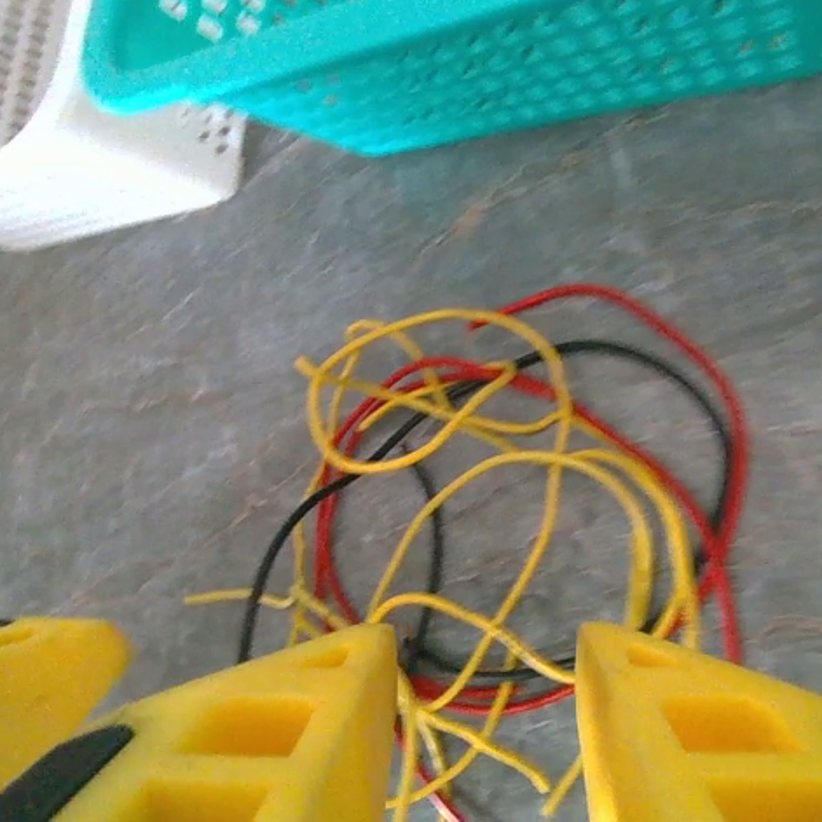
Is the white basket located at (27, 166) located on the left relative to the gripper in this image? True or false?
true
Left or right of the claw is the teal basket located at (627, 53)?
Right for the teal basket located at (627, 53).
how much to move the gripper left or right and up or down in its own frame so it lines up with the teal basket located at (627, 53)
The gripper should go 4.0 cm right and 7.6 cm up.
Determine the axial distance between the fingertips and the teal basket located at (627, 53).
Approximately 14.7 cm.
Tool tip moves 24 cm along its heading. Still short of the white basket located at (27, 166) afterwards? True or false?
false
